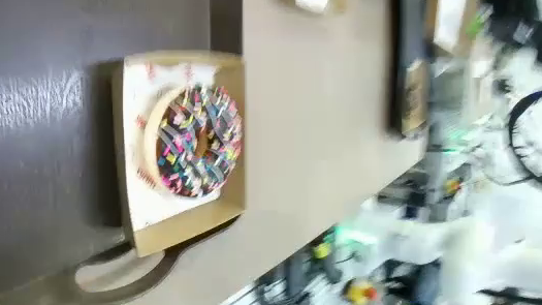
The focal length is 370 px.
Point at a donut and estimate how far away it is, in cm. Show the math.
Pixel: (198, 133)
Edges: (198, 85), (198, 196)
Apparent span = 196 - 85 = 111 px
Physical span ≈ 9.1 cm
Depth = focal length × physical span / apparent span = 370 × 9.1 / 111 = 30.3 cm
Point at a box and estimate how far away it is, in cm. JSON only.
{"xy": [160, 219], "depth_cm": 30.0}
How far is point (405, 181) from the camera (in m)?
2.666
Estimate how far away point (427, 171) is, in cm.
248.2
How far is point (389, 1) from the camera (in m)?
0.669
